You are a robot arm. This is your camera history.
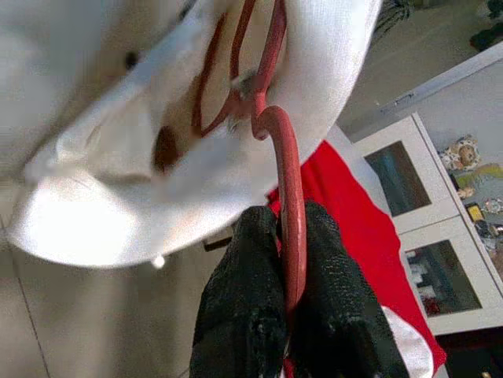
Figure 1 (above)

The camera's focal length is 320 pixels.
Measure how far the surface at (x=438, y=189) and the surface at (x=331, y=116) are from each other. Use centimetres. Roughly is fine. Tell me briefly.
Around 110 centimetres, point to point.
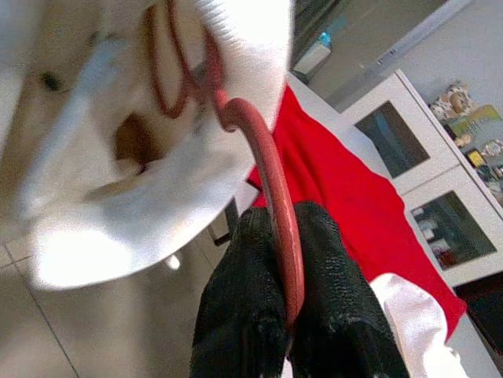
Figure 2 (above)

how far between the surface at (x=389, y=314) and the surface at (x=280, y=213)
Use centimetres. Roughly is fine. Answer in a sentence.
It comes to 31 centimetres.
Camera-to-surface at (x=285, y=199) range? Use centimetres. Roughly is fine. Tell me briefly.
Estimated at 6 centimetres.
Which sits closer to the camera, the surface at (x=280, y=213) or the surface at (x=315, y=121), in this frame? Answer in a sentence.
The surface at (x=280, y=213) is in front.
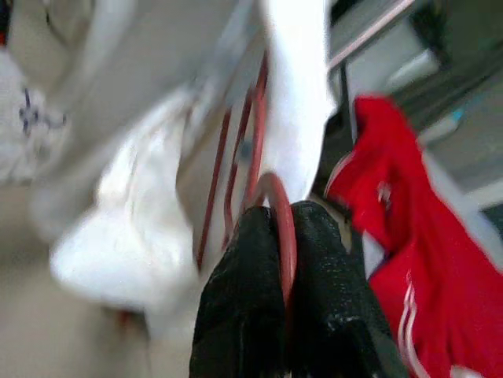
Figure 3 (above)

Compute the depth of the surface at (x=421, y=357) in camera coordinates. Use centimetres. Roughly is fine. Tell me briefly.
27 centimetres.
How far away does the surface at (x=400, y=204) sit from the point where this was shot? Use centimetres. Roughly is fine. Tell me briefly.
Around 40 centimetres.
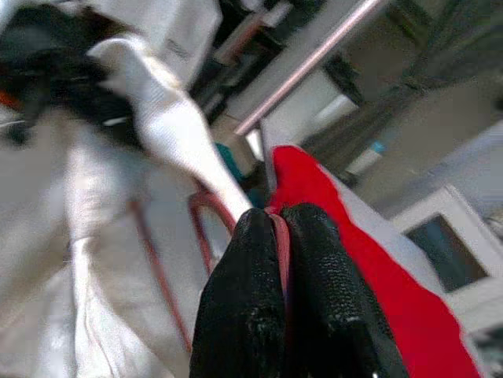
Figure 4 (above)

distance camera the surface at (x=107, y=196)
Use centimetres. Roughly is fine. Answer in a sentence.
It's roughly 25 centimetres from the lens.
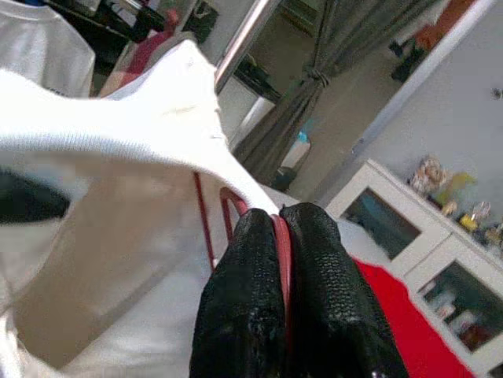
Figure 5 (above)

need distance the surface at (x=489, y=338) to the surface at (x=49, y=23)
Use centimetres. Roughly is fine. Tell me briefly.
Roughly 136 centimetres.
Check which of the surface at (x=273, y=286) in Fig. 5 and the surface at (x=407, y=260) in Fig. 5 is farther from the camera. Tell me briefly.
The surface at (x=407, y=260) in Fig. 5, by depth.
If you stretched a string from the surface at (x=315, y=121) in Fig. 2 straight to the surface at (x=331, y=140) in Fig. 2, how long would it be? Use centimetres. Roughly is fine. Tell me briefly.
Roughly 5 centimetres in a straight line.
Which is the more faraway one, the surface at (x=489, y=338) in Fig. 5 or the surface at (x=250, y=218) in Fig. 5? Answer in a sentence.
The surface at (x=489, y=338) in Fig. 5 is the more distant one.
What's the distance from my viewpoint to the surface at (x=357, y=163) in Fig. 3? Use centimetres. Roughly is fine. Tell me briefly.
Close to 41 centimetres.
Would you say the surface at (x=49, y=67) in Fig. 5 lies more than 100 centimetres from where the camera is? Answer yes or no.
no
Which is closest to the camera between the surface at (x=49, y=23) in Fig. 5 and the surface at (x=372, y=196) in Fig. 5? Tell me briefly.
Looks like the surface at (x=49, y=23) in Fig. 5.
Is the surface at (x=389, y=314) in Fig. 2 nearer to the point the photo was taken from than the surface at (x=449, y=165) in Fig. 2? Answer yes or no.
yes
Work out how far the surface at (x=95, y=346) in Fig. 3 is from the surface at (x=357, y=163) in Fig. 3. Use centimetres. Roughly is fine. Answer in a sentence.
The distance is about 82 centimetres.
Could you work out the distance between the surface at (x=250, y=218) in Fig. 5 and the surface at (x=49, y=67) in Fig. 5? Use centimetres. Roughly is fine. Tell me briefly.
Somewhere around 63 centimetres.
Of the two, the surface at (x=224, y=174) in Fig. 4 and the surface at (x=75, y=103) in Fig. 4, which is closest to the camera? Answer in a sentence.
The surface at (x=224, y=174) in Fig. 4 is closer to the camera.
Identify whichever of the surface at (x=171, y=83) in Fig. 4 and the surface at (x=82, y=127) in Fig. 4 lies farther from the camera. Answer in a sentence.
The surface at (x=82, y=127) in Fig. 4 sits farther back.
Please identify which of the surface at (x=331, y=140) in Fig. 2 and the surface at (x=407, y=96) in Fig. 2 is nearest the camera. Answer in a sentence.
I'd say the surface at (x=331, y=140) in Fig. 2.
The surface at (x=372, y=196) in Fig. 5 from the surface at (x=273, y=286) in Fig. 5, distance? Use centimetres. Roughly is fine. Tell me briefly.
About 116 centimetres apart.
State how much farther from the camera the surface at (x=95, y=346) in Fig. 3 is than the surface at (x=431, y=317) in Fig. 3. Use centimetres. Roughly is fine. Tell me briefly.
Just about 50 centimetres.
